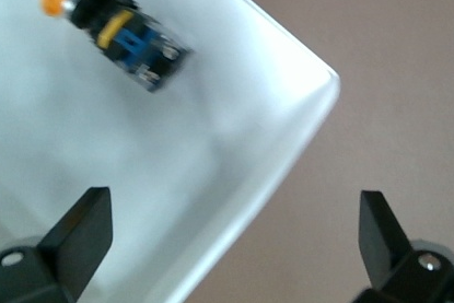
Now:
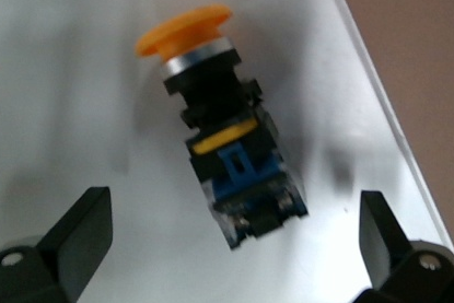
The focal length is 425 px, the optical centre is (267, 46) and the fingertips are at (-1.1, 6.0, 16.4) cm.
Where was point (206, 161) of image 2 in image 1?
[111, 48]
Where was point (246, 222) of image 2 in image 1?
[156, 75]
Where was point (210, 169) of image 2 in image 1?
[115, 51]
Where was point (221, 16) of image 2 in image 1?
out of view
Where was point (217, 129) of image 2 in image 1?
[105, 26]
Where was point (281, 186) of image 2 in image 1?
[161, 42]
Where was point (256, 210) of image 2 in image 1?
[154, 63]
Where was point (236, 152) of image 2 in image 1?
[126, 35]
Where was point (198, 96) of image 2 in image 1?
[89, 16]
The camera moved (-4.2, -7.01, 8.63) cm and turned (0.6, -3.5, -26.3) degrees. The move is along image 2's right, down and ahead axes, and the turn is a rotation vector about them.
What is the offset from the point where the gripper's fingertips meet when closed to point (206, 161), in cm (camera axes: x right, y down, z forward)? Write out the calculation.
Same point in image 1: (111, 48)
Lens distortion: small
With the camera's turn undone = (111, 48) rotated by (-0.6, 3.5, 26.3) degrees = (153, -10)
Shift in y = -10 - 161 = -171 px
Pixels from centre = -10 - 46 = -56 px
Depth = (focal length * move down - pixels from centre * move ahead) / shift = (425 * (-7.01) - (-56) * 8.63) / (-171) = (-2979.25 - (-483.28)) / (-171) = -2495.97 / (-171) = 14.6 cm
Right of the camera = (x - centre x) * depth / focal length = (206 - 267) * 14.6 / 425 = -2.1 cm
Down from the camera = (y - centre y) * depth / focal length = (161 - 46) * 14.6 / 425 = 4.0 cm
From the fingertips = (right, down, depth) - fingertips = (-2.1, 4.0, 14.6) - (-1.1, 6.0, 16.4) = (-1.0, -2.0, -1.8) cm
Between the fingers? no
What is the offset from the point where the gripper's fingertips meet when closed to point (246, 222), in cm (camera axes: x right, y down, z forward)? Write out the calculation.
Same point in image 1: (156, 75)
Lens distortion: small
With the camera's turn undone = (156, 75) rotated by (-0.6, 3.5, 26.3) degrees = (180, 33)
Shift in y = 33 - 222 = -189 px
Pixels from centre = 33 - 46 = -13 px
Depth = (focal length * move down - pixels from centre * move ahead) / shift = (425 * (-7.01) - (-13) * 8.63) / (-189) = (-2979.25 - (-112.19)) / (-189) = -2867.06 / (-189) = 15.2 cm
Right of the camera = (x - centre x) * depth / focal length = (246 - 267) * 15.2 / 425 = -0.8 cm
Down from the camera = (y - centre y) * depth / focal length = (222 - 46) * 15.2 / 425 = 6.3 cm
From the fingertips = (right, down, depth) - fingertips = (-0.8, 6.3, 15.2) - (-1.1, 6.0, 16.4) = (0.3, 0.3, -1.2) cm
Between the fingers? yes
